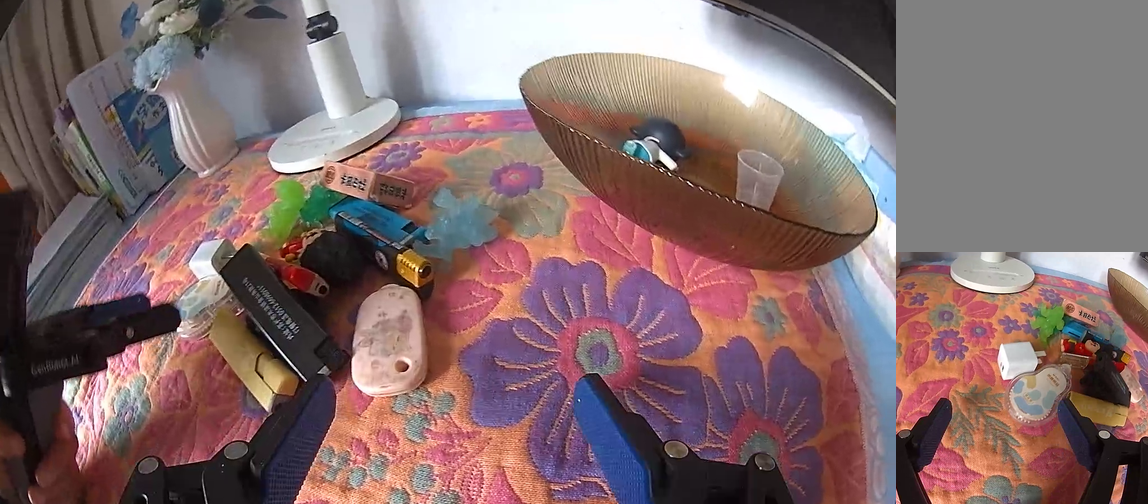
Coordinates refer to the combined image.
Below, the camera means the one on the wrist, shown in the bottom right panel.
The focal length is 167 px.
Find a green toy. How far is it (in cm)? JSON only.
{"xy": [1047, 321], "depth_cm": 18.6}
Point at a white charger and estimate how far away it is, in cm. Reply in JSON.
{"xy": [1016, 363], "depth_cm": 13.9}
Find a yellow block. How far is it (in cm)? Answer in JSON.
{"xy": [1098, 409], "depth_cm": 13.5}
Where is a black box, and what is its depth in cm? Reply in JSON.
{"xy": [1106, 381], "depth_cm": 13.4}
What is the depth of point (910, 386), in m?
0.132
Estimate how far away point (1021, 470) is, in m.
0.106
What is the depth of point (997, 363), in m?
0.166
